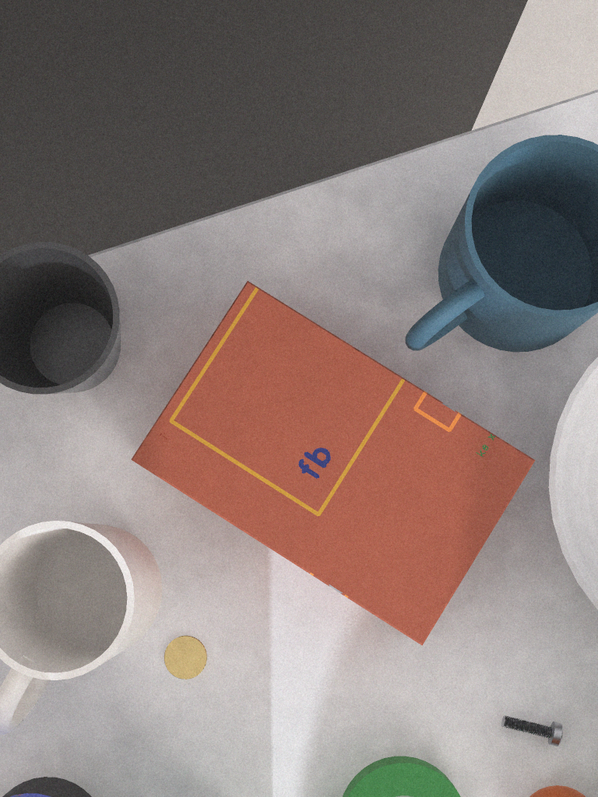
The coin located at <185, 657> is at a depth of 60.4 centimeters.
The depth of the bolt located at <536, 728> is 59.5 centimeters.
A straight line from the coin located at <185, 657> to the spot at <211, 367> would be 15.2 centimeters long.
The segment joining the bolt located at <536, 728> and the mug located at <68, 605> has a length of 24.0 centimeters.
The distance from the camera to the mug located at <68, 605> is 60.4 centimeters.
The distance from the camera to the spot at <113, 145> is 105.1 centimeters.
Looking through the camera, the spot at <529, 296> is about 62.5 centimeters away.
